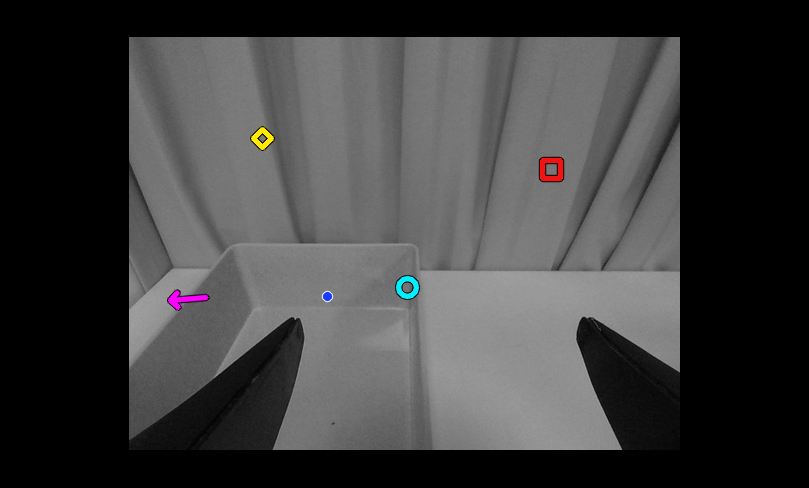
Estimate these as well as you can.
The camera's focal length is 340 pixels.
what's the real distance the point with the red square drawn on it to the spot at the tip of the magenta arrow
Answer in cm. 58
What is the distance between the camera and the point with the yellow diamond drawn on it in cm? 44
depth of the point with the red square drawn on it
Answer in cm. 46
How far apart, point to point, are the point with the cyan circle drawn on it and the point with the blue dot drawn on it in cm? 11
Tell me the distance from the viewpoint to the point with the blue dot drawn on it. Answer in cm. 48
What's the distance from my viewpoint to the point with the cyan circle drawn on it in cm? 47
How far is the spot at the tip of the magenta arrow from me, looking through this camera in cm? 51
